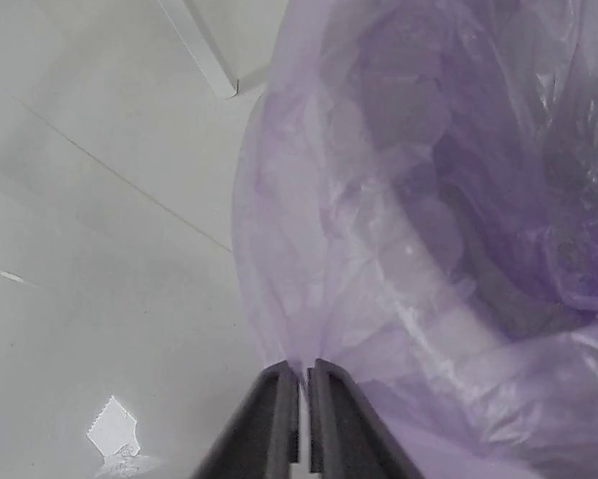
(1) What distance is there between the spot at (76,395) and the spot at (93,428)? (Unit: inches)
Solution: 1.6 inches.
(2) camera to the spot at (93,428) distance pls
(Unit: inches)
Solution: 12.7 inches.
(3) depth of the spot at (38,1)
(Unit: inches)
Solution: 35.0 inches.
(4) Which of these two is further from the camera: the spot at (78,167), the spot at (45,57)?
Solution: The spot at (45,57).
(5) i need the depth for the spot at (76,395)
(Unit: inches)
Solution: 13.4 inches.
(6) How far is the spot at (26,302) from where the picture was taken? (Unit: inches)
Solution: 15.9 inches.
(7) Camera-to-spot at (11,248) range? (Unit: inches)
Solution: 17.7 inches.
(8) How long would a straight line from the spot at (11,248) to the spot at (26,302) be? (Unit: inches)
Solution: 4.0 inches.
